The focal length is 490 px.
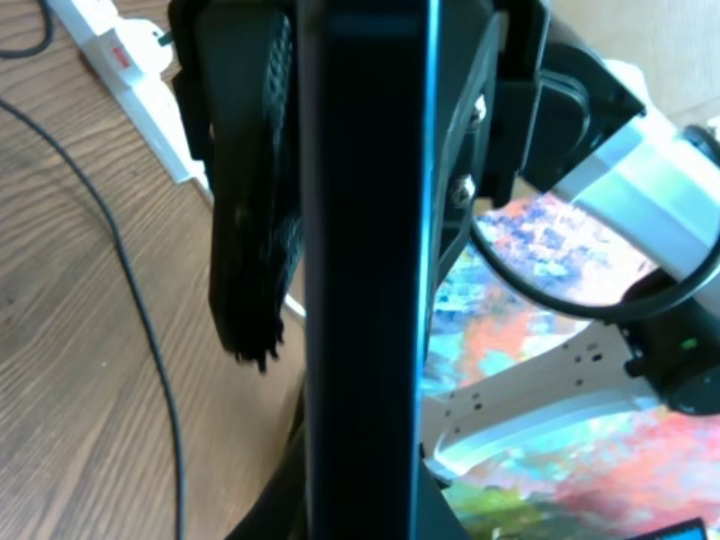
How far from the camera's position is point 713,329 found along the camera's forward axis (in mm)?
317

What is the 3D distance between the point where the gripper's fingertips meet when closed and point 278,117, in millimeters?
66

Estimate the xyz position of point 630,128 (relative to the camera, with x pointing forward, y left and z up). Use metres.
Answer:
(0.217, -0.121, 0.063)

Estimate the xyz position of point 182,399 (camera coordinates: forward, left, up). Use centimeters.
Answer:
(41.5, 15.2, -11.1)

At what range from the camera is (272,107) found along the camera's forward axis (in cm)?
9.9

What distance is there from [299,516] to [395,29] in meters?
0.055

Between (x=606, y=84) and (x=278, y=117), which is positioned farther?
(x=606, y=84)

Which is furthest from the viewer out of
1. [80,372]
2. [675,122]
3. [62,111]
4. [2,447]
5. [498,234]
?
[498,234]

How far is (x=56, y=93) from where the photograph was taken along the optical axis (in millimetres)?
398

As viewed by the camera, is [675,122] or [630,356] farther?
[675,122]

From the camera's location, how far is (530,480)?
1.369 meters

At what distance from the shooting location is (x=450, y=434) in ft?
1.381

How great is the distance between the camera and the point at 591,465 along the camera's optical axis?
4.333 feet

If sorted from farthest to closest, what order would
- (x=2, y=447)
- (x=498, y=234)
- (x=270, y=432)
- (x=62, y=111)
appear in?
1. (x=498, y=234)
2. (x=270, y=432)
3. (x=62, y=111)
4. (x=2, y=447)

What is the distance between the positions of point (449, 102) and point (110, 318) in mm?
353

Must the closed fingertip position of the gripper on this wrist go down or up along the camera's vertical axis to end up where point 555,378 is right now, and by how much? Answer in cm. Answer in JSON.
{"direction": "down", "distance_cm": 5.3}

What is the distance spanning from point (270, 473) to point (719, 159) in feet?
1.489

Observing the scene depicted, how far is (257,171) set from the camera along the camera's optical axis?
9.2 cm

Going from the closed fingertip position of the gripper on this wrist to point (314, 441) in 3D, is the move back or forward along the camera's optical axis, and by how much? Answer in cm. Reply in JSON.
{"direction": "back", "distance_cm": 4.3}

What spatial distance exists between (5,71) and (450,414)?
17.60 inches

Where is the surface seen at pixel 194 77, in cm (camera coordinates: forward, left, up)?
(12.8, 4.4, 5.1)

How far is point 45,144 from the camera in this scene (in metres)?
0.371

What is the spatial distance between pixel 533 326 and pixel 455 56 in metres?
1.071

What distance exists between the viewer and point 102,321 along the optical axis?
1.200ft

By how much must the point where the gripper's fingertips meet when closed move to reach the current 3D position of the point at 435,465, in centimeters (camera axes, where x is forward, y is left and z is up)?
(32.7, -6.7, -13.6)

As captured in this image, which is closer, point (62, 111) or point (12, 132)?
point (12, 132)

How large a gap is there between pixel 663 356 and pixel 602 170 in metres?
0.177
